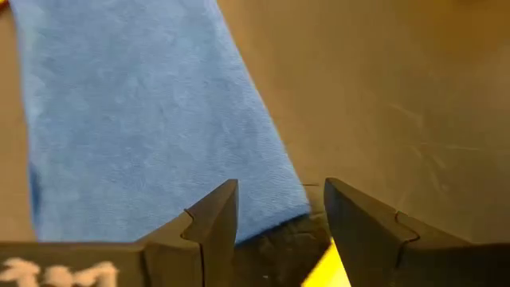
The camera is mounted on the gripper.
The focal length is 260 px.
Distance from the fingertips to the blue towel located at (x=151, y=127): 3.8 inches.
